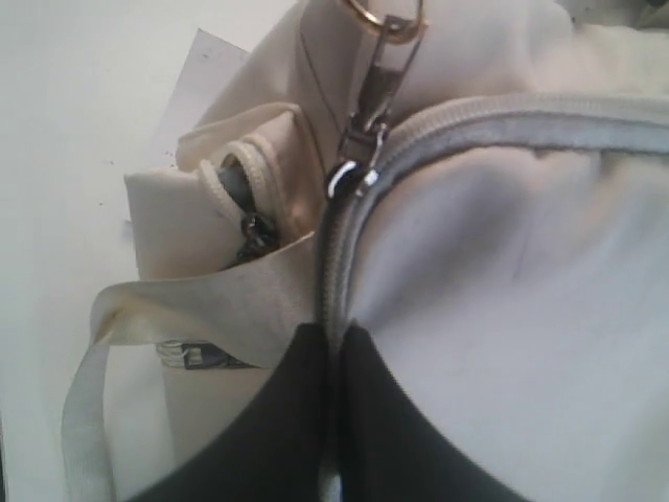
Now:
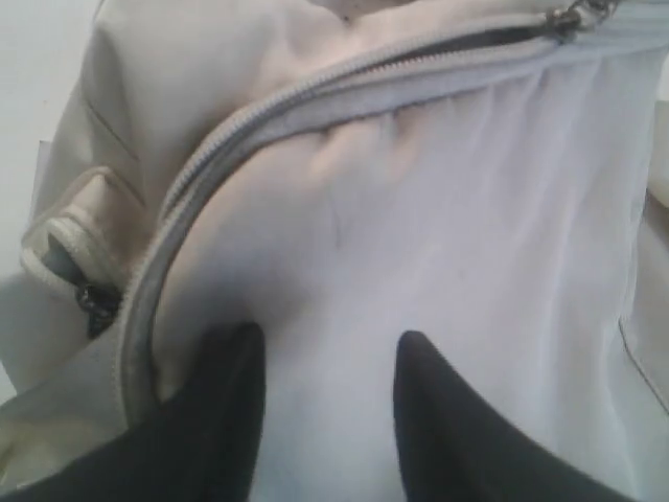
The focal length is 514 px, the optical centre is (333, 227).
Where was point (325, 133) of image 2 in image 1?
[538, 152]
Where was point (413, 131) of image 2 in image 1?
[622, 166]
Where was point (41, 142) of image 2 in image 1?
[200, 30]
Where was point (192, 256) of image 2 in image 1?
[388, 243]
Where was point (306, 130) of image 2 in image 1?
[521, 144]
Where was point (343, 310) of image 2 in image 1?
[488, 317]
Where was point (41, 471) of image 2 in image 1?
[150, 347]
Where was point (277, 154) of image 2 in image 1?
[490, 161]
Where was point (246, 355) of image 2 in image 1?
on the gripper
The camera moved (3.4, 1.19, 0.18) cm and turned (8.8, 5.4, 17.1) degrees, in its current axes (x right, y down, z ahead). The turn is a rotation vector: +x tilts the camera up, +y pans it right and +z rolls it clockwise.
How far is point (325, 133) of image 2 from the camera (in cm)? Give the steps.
Match in image 1: (538, 152)
Lens distortion: small
Corrected for the turn = (538, 152) rotated by (-8.8, -5.4, -17.1) degrees = (463, 184)
Parallax in x = 463 - 325 = 138 px
Pixels from centre = 463 - 333 = 130 px
Depth = (focal length × move right - pixels from centre × move ahead) / parallax = (514 × 3.4 - 130 × 0.18) / 138 = (1747.6 - 23.4) / 138 = 1724.2 / 138 = 12.5 cm
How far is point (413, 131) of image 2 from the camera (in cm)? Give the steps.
Match in image 1: (622, 166)
Lens distortion: small
Corrected for the turn = (622, 166) rotated by (-8.8, -5.4, -17.1) degrees = (540, 175)
Parallax in x = 540 - 413 = 127 px
Pixels from centre = 540 - 333 = 207 px
Depth = (focal length × move right - pixels from centre × move ahead) / parallax = (514 × 3.4 - 207 × 0.18) / 127 = (1747.6 - 37.26) / 127 = 1710.34 / 127 = 13.5 cm
